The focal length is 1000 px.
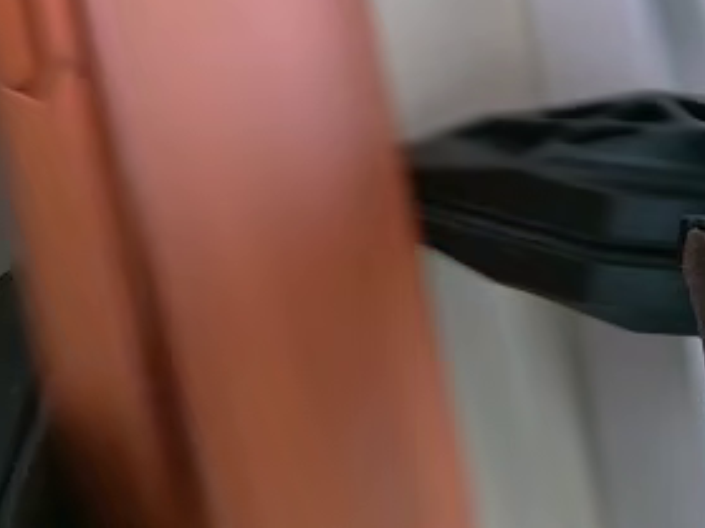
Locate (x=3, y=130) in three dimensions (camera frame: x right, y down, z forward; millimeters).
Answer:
(-25, -10, 70)

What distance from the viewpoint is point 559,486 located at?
180mm

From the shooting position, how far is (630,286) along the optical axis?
0.445 ft

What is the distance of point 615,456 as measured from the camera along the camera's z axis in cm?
19.8

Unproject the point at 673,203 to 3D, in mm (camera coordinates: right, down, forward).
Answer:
(43, -8, 133)

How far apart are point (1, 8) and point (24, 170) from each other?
12 millimetres

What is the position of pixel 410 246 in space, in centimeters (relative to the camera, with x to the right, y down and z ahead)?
(0.7, -0.2, 13.0)

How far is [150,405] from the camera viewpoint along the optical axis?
7.1cm

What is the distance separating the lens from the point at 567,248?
5.24 inches

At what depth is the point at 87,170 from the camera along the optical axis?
69 mm

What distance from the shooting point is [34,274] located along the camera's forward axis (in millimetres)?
70

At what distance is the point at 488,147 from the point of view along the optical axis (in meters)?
0.136

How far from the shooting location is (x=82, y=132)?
0.226ft
